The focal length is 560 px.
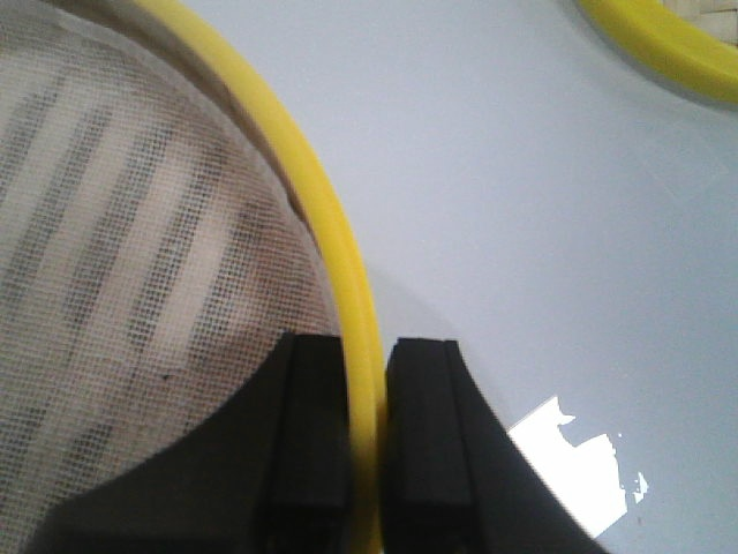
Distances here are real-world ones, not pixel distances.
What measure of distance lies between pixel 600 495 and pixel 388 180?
0.153 m

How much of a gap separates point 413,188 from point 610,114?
0.334 ft

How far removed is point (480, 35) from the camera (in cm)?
26.8

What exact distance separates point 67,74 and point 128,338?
0.075 m

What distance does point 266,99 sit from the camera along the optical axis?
0.112m

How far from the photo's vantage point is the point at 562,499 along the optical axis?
22.2 centimetres

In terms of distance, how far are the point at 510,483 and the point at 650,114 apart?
0.795ft

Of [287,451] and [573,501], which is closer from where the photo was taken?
[287,451]

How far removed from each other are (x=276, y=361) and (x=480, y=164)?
0.574ft

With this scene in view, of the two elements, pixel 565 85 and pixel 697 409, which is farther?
pixel 565 85

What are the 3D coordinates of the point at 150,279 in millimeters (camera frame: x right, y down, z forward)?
(-57, 7, 148)

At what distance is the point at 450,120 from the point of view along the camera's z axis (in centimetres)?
25.6

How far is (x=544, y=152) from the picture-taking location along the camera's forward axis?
25.7 centimetres

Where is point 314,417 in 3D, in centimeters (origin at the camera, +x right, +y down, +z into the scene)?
(-0.9, 2.6, 8.8)

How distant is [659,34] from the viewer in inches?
10.09

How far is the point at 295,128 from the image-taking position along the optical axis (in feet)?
0.365

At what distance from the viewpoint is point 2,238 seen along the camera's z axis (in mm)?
149

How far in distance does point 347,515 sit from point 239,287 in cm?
8.1

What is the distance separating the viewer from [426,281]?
9.37 inches

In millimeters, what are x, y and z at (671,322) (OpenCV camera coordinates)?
(129, 30, 244)

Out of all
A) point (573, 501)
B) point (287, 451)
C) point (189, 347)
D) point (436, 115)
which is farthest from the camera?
point (436, 115)

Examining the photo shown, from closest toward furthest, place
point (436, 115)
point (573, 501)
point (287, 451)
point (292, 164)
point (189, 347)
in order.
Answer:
1. point (287, 451)
2. point (292, 164)
3. point (189, 347)
4. point (573, 501)
5. point (436, 115)

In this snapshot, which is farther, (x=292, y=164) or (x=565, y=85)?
(x=565, y=85)
